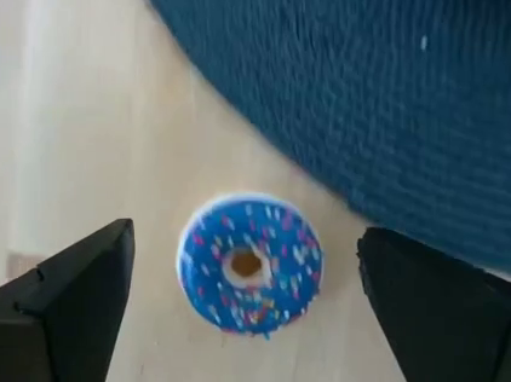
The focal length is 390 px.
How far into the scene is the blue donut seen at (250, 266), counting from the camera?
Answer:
13.0 cm
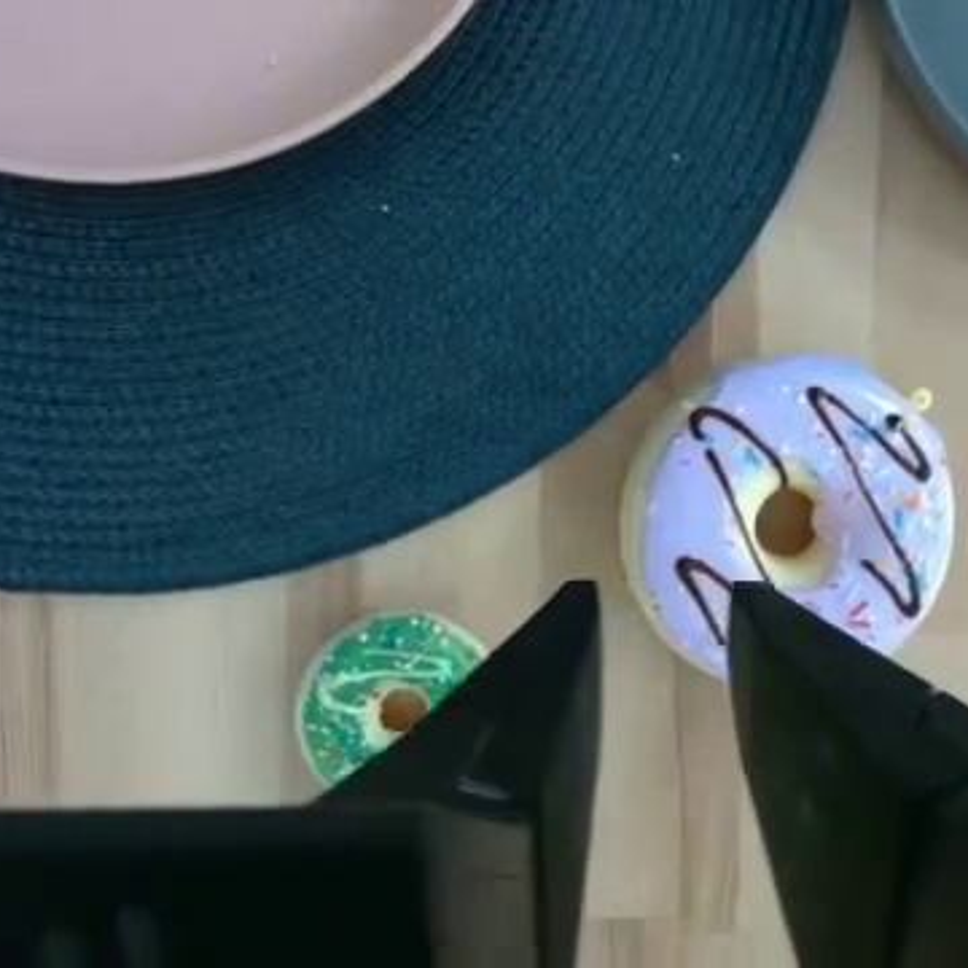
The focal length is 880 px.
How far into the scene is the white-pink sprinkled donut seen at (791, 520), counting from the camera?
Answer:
21.4 cm
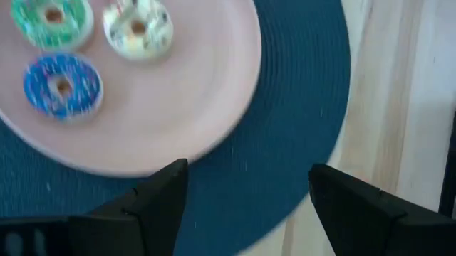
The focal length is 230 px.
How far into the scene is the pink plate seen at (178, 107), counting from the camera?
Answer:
19.0 cm
